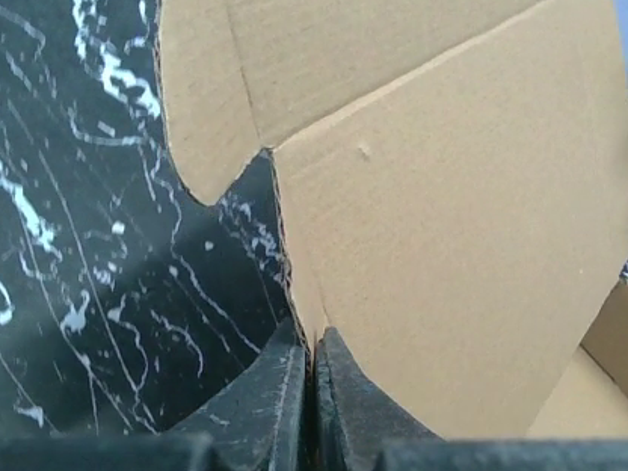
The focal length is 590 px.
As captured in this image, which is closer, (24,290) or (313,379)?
(313,379)

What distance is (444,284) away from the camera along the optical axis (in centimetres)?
22.3

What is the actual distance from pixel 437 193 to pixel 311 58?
76mm

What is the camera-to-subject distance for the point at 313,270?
0.170m

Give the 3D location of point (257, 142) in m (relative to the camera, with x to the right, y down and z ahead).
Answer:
(-0.014, -0.023, 0.150)

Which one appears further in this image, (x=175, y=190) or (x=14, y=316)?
(x=175, y=190)

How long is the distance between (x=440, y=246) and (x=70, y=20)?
0.922ft

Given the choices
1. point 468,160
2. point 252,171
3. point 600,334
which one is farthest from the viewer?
point 600,334

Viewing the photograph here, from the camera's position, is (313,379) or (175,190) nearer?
(313,379)

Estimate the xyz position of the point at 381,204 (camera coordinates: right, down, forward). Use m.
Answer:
(0.022, -0.010, 0.194)

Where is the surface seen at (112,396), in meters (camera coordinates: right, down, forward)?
(-0.092, 0.073, 0.266)

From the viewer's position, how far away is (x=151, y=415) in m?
0.269

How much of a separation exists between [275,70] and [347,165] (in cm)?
3.9

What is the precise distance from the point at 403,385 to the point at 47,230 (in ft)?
0.633

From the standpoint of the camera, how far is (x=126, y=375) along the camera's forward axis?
0.897 feet

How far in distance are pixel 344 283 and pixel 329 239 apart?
0.049 ft

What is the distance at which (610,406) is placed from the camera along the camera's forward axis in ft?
1.312

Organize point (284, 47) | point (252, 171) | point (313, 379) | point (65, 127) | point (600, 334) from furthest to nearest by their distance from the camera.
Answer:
point (600, 334) > point (252, 171) > point (65, 127) > point (284, 47) > point (313, 379)

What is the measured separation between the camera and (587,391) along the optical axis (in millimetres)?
398

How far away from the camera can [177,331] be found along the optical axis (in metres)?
0.296

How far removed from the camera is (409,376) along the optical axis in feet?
0.686

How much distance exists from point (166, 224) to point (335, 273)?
0.172 m

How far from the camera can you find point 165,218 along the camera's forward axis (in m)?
0.326
